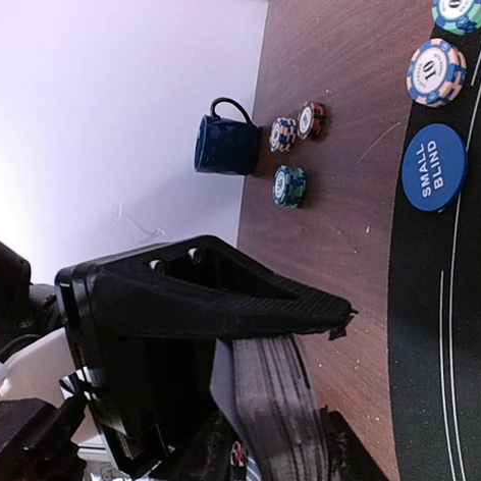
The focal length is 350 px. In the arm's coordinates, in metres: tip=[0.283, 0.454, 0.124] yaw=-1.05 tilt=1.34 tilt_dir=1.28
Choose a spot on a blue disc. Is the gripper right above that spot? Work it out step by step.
Blue disc: at (433, 173)
Where the gripper would land: (275, 426)
Gap right in the image ≈ -0.010 m, after correcting for the viewing angle (in raw pixels, the point is right of the landing spot)
Gap up in the image ≈ 0.112 m
Image right, in the arm's axes = (cos(yaw), sin(yaw)) = (cos(-1.05), sin(-1.05)) = (0.498, -0.867)
Image up, in the arm's axes = (-sin(yaw), cos(yaw)) = (0.867, 0.498)
Move = gap right * image right + gap up * image up = -0.010 * (0.498, -0.867) + 0.112 * (0.867, 0.498) = (0.092, 0.064) m
Target = tip + move = (0.283, 0.454) + (0.092, 0.064) = (0.375, 0.518) m
Distance to move = sqrt(0.092^2 + 0.064^2) = 0.112 m
Lined up (within 0.02 m)? 0.112 >= 0.02, so no
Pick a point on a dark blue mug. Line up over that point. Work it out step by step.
Dark blue mug: at (227, 148)
Where the gripper would land: (275, 426)
Gap right in the image ≈ -0.298 m
Gap up in the image ≈ 0.320 m
Image right, in the arm's axes = (cos(yaw), sin(yaw)) = (cos(-1.05), sin(-1.05)) = (0.498, -0.867)
Image up, in the arm's axes = (-sin(yaw), cos(yaw)) = (0.867, 0.498)
Move = gap right * image right + gap up * image up = -0.298 * (0.498, -0.867) + 0.320 * (0.867, 0.498) = (0.129, 0.418) m
Target = tip + move = (0.283, 0.454) + (0.129, 0.418) = (0.412, 0.872) m
Distance to move = sqrt(0.129^2 + 0.418^2) = 0.437 m
Lined up to begin with (within 0.02 m)? 0.437 >= 0.02, so no
